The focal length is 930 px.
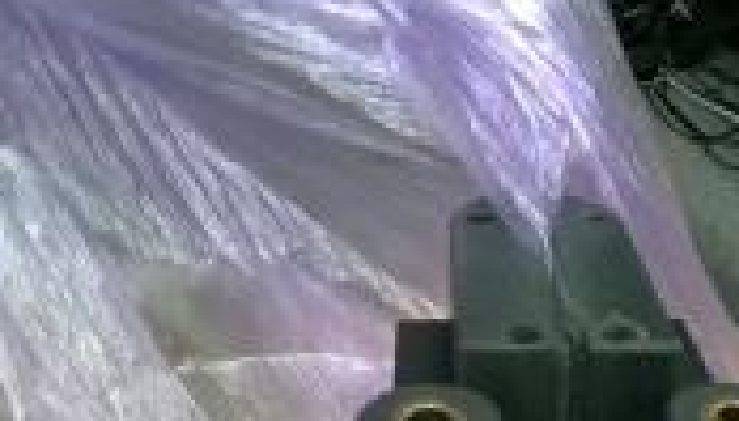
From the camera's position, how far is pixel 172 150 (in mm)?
110

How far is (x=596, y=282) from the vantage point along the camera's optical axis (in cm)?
8.7

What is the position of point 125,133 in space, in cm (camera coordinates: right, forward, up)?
(-2.8, 11.1, 0.9)

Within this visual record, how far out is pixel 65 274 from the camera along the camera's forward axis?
0.102m

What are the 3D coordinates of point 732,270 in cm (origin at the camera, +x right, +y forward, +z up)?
(63.1, 155.5, -10.3)

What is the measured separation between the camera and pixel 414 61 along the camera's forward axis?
0.375ft

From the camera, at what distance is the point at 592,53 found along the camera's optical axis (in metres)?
0.126

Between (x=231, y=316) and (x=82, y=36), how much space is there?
0.141 ft

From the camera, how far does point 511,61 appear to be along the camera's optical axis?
4.60 inches

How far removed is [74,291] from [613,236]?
57mm

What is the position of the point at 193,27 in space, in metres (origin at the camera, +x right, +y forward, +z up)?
(-0.022, 0.120, 0.023)

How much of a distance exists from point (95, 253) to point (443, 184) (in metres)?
0.039

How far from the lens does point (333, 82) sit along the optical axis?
0.112 meters

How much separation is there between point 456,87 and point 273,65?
23 millimetres

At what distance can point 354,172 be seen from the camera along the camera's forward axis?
0.106 metres

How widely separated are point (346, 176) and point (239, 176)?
1.3cm

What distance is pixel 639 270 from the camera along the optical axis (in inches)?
3.45
